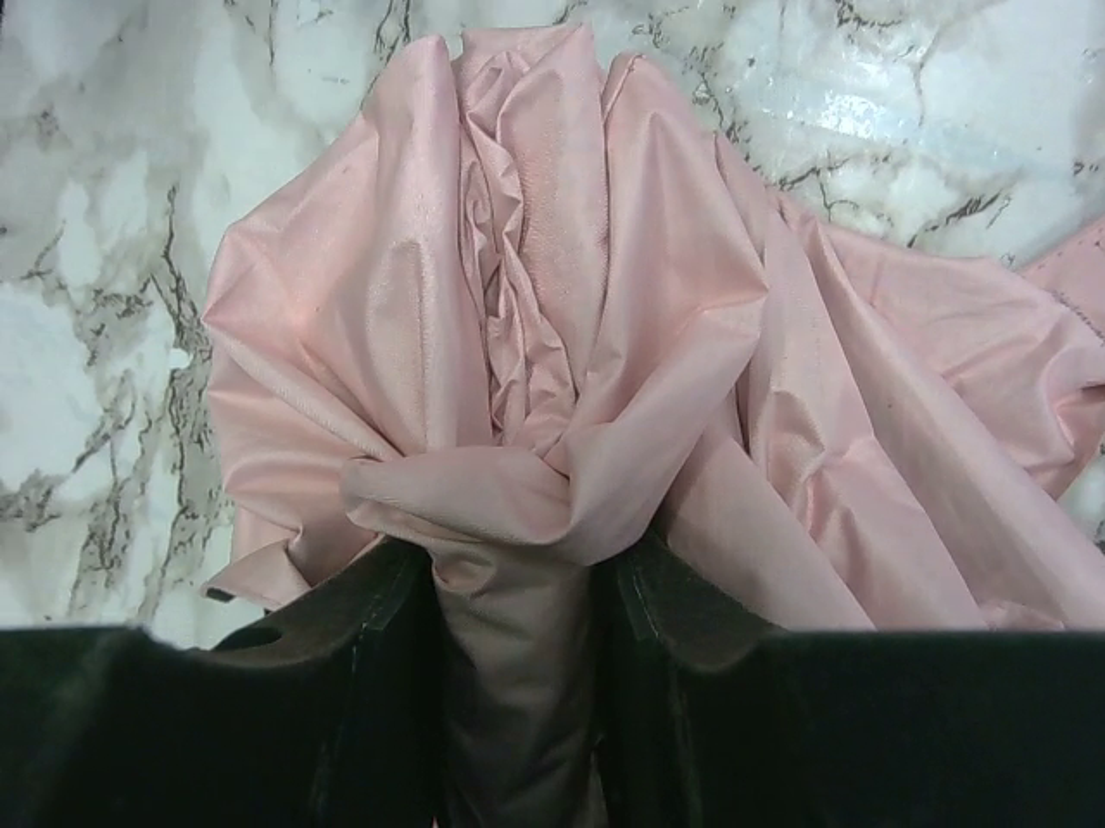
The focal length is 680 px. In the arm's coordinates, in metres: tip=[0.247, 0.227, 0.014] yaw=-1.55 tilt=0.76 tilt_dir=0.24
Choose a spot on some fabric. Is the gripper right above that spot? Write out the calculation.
Fabric: pixel (527, 326)
Spot straight below the gripper: (542, 493)
Gap right in the picture ≈ 0.011 m (measured parallel to the ground, though from here the point appears left of the landing spot)
Gap up in the picture ≈ 0.039 m
Picture right, in the arm's axes = (cos(yaw), sin(yaw)) = (cos(-1.55), sin(-1.55)) = (0.021, -1.000)
Picture up, in the arm's axes = (-sin(yaw), cos(yaw)) = (1.000, 0.021)
Move = gap right * picture right + gap up * picture up = 0.011 * (0.021, -1.000) + 0.039 * (1.000, 0.021) = (0.039, -0.010) m
New position = tip + move = (0.247, 0.227) + (0.039, -0.010) = (0.286, 0.217) m
Length of the move = sqrt(0.039^2 + (-0.010)^2) = 0.040 m
Lined up (within 0.02 m)? 0.040 >= 0.02, so no
